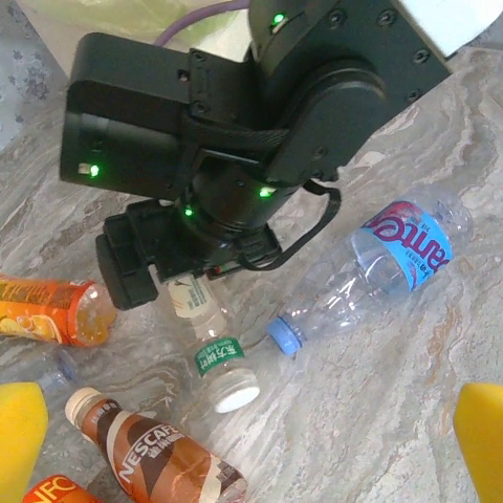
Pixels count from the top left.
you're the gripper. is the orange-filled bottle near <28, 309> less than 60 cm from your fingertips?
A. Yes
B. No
A
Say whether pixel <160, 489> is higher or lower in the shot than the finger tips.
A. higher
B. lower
B
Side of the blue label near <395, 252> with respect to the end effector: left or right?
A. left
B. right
B
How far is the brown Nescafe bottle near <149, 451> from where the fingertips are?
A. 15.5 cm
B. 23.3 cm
B
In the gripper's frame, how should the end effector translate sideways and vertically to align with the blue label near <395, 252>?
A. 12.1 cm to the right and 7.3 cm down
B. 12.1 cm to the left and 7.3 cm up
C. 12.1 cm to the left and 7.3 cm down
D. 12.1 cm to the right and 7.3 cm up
A
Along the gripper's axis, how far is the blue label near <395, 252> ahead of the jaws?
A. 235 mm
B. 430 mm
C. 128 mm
A
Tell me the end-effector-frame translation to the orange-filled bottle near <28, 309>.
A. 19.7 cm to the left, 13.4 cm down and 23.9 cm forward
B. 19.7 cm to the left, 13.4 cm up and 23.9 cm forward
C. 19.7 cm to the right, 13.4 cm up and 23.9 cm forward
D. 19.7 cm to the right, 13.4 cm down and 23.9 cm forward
A
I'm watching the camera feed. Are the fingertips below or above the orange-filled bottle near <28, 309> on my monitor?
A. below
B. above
A
